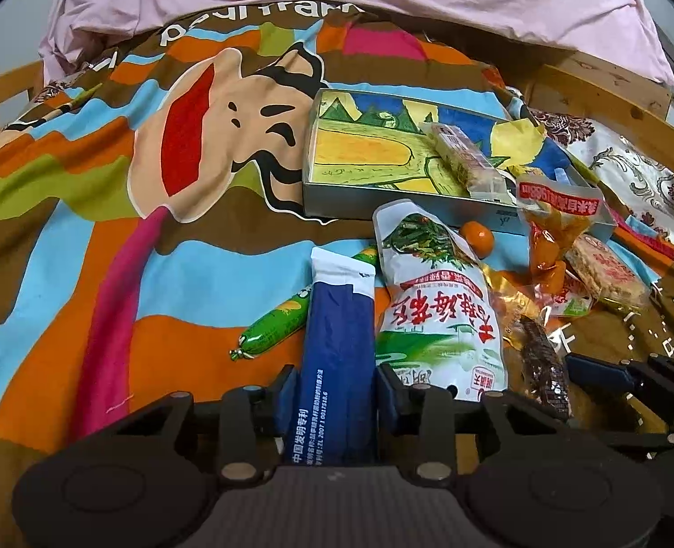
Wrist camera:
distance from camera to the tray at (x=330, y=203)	27.5 cm
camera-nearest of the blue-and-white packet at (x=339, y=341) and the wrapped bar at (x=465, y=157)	The blue-and-white packet
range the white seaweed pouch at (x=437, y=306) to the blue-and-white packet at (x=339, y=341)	6.0 cm
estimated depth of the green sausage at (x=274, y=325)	18.2 cm
